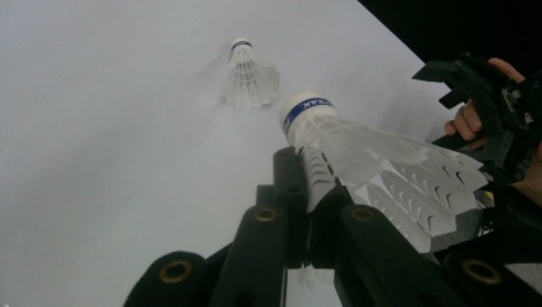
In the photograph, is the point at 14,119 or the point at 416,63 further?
the point at 416,63

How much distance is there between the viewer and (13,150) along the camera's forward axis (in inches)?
8.54

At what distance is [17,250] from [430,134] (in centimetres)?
47.4

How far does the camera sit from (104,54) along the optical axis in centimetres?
27.0

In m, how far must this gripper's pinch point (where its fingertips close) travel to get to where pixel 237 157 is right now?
0.176

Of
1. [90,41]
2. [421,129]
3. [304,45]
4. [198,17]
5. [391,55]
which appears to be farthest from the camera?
[391,55]

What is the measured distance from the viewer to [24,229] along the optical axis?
0.667 feet

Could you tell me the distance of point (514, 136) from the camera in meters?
0.269

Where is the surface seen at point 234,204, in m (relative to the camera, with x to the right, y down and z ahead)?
(-0.035, 0.049, 0.268)

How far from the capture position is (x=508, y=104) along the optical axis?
10.87 inches

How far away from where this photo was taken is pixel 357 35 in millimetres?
420

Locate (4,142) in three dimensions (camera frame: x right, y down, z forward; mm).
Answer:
(-210, -9, 216)

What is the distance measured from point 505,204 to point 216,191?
0.390m

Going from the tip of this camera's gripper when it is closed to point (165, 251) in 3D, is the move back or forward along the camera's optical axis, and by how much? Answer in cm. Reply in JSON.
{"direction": "forward", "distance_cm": 11.9}

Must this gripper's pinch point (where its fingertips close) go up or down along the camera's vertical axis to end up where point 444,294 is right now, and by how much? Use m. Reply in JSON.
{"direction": "down", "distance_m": 0.017}

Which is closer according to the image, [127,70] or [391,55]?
[127,70]

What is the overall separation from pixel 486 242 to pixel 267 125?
50.4cm

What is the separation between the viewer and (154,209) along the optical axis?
24.0cm

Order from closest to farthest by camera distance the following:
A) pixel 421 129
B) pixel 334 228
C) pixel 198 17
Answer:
1. pixel 334 228
2. pixel 198 17
3. pixel 421 129

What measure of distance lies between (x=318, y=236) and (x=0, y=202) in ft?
0.811

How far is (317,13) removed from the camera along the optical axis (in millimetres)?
405

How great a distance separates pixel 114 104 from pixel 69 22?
96mm

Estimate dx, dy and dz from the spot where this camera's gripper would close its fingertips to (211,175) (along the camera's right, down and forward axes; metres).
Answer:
(-0.067, 0.014, 0.155)

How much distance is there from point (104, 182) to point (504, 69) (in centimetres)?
41.3

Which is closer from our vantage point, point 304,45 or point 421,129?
point 304,45

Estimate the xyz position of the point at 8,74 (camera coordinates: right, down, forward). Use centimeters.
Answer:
(-22.2, -6.6, 23.3)

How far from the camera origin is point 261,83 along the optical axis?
0.313 metres
